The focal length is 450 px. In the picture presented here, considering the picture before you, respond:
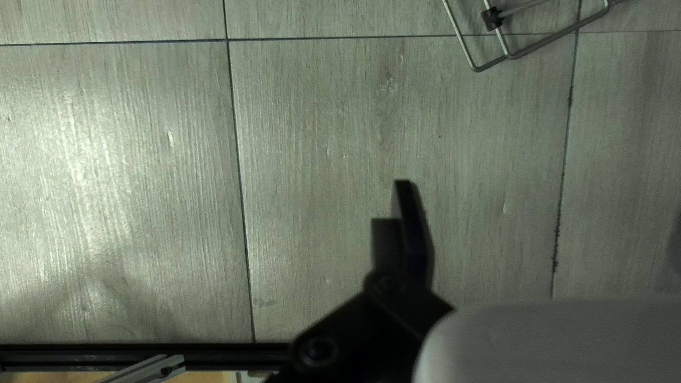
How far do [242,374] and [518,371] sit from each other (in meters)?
0.48

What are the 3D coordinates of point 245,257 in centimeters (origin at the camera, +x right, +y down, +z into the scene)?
(-9.6, 6.8, 46.8)

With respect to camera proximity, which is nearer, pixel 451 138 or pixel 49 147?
pixel 451 138

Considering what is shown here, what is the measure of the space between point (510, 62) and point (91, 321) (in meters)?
0.50

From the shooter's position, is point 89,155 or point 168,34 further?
point 89,155

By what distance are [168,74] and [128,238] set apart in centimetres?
17.2

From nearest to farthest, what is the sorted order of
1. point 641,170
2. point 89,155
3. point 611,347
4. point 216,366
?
1. point 611,347
2. point 641,170
3. point 89,155
4. point 216,366

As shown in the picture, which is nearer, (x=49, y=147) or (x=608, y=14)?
(x=608, y=14)

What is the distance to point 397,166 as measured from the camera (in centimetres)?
43.3

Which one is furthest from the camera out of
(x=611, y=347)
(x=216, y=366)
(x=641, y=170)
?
(x=216, y=366)

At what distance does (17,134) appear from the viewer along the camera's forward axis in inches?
17.69

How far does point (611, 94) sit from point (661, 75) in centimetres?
4.5

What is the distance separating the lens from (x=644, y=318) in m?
0.08

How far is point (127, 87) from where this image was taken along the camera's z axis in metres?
0.43

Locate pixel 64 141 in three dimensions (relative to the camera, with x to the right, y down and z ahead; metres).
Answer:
(-0.265, -0.048, 0.448)

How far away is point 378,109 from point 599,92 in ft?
0.66

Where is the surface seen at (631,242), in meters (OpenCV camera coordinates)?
(0.288, 0.051, 0.436)

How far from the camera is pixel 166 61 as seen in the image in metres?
0.42

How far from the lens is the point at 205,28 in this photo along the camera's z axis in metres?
0.41

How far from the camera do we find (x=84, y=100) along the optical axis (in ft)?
1.43

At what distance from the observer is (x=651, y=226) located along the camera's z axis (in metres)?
0.43

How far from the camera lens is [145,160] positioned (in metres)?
0.45

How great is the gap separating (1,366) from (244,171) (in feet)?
1.13
